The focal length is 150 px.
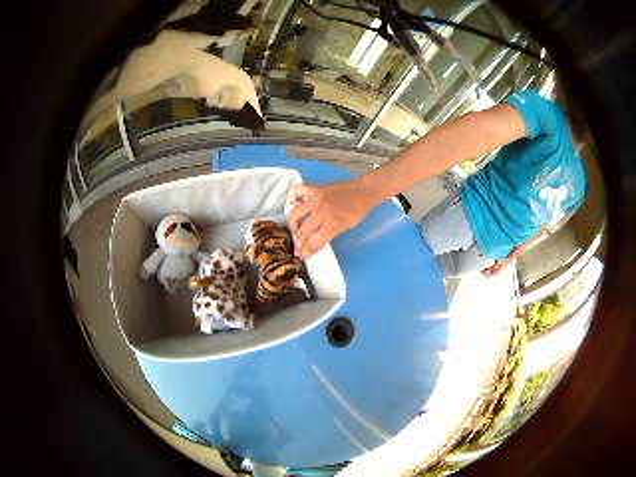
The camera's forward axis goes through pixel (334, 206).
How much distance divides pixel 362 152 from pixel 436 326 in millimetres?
1919

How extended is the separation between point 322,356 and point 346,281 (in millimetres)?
192

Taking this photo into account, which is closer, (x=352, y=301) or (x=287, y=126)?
(x=352, y=301)

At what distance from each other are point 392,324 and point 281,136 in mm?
1568

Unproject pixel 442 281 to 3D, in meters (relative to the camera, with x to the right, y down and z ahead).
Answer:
(0.484, 0.265, 0.528)

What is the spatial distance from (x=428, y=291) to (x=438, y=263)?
0.631ft

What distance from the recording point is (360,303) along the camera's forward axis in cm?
35.2

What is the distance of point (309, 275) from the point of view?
31.8 centimetres

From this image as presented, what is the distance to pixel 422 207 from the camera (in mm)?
2121

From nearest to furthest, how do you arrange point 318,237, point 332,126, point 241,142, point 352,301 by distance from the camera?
point 318,237 < point 352,301 < point 241,142 < point 332,126

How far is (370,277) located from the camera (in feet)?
1.31

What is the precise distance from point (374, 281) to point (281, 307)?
25.8 cm

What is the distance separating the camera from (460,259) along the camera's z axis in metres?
0.52

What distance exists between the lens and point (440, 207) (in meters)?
0.55

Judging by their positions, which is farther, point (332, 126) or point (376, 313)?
point (332, 126)

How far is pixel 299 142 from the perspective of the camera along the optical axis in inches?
52.10

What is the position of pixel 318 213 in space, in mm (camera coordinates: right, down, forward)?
(-20, -10, 240)

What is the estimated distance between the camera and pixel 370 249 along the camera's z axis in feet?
1.46

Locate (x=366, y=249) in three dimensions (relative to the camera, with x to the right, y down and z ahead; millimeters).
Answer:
(106, 88, 437)

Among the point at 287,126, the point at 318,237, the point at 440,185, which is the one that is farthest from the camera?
the point at 440,185

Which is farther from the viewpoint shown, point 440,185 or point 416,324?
point 440,185

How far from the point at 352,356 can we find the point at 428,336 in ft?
1.04

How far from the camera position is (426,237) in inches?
22.49
